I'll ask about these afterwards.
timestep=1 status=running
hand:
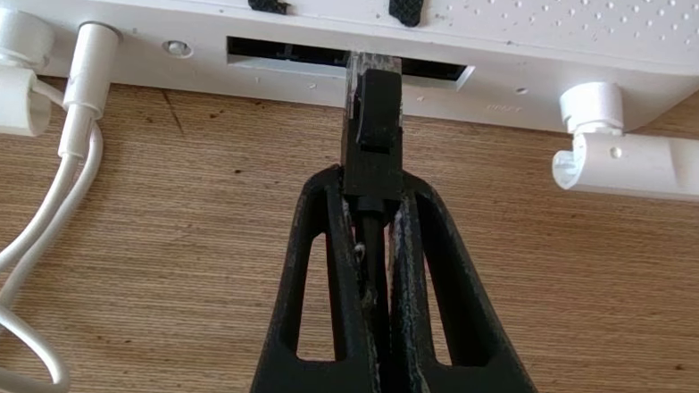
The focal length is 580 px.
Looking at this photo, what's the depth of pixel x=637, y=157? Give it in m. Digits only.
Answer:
0.14
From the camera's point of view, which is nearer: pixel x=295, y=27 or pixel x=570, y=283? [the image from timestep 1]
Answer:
pixel x=295, y=27
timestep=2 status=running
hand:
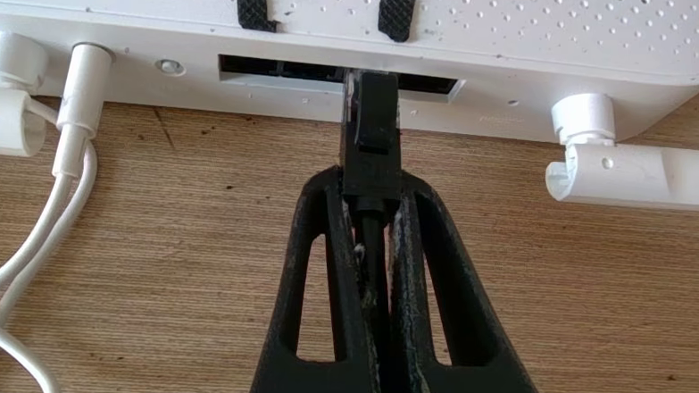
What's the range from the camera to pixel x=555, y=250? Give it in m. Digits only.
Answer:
0.16
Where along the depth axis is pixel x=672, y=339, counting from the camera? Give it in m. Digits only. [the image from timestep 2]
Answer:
0.16
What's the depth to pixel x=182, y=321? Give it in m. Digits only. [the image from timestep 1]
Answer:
0.14
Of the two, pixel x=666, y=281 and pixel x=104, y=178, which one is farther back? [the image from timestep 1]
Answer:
pixel x=666, y=281
